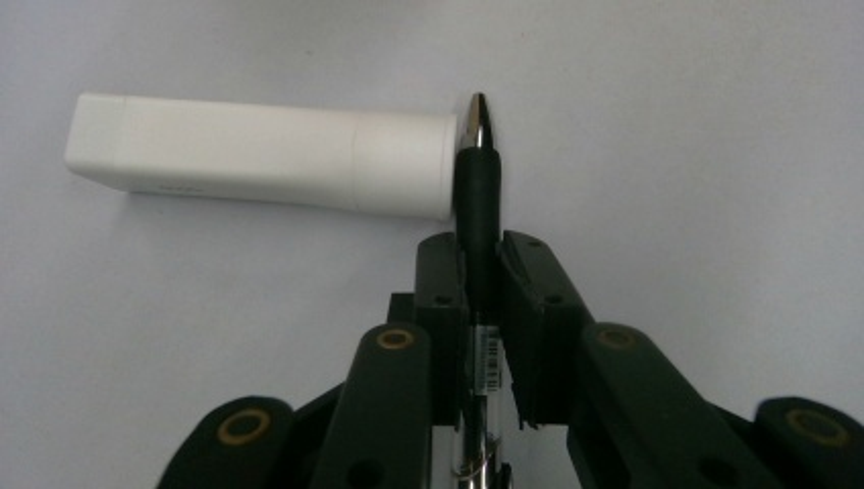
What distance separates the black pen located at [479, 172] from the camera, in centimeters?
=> It's about 9.2 cm away.
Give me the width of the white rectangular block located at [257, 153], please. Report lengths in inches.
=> 0.8 in
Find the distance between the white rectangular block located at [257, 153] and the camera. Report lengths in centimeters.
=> 9.8 cm, roughly.
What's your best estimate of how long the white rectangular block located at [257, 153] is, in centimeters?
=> About 8.7 cm.
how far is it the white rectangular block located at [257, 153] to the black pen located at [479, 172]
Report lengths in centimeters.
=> Looks like 4.9 cm.
